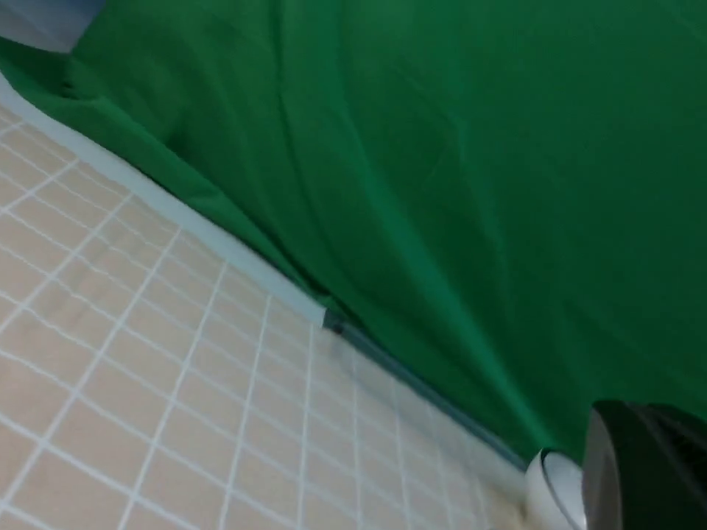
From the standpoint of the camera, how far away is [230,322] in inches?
19.78

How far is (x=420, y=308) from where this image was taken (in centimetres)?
66.1

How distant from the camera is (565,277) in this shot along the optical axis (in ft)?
2.15

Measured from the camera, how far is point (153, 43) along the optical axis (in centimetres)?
58.4

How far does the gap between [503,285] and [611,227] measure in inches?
4.64

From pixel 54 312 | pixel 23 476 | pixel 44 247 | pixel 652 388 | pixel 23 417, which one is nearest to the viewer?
pixel 23 476

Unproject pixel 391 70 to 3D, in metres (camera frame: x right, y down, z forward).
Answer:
(0.034, -0.172, 0.588)

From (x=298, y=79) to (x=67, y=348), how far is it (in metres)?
0.33

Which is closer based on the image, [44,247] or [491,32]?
[44,247]

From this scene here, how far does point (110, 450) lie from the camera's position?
32.8cm

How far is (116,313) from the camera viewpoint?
0.41 metres

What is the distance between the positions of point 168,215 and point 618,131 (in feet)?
1.33

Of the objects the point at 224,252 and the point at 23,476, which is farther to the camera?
the point at 224,252

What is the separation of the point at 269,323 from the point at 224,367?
3.87 inches

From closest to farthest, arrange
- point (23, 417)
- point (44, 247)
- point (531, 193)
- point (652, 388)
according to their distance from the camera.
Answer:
point (23, 417) → point (44, 247) → point (531, 193) → point (652, 388)

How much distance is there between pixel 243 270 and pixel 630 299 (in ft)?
1.26

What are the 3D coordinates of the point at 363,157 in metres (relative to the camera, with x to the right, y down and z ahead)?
(0.009, -0.099, 0.613)

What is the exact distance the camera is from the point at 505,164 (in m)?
0.61

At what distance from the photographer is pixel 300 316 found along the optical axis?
597 millimetres

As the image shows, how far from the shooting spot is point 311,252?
63.8cm

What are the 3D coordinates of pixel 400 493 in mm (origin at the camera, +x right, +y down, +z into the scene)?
(34, 167, 483)

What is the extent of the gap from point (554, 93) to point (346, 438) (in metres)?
0.35

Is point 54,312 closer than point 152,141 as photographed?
Yes
